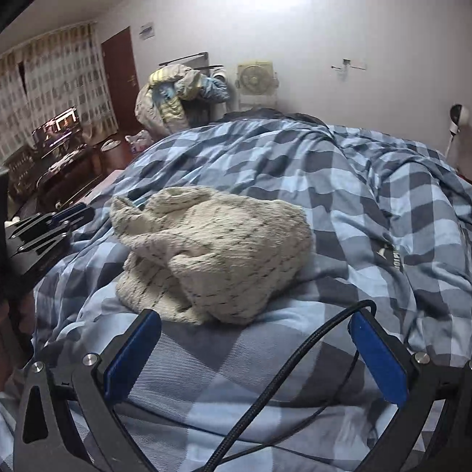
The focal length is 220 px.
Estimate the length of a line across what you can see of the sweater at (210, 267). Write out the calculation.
Physical span ≈ 12.6 cm
Opposite edges: (208, 321), (213, 188)
Apparent span = √((213 − 208)² + (321 − 188)²) = 133 px
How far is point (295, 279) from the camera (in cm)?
23.2
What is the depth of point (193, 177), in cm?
58.3
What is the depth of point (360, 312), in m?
0.10
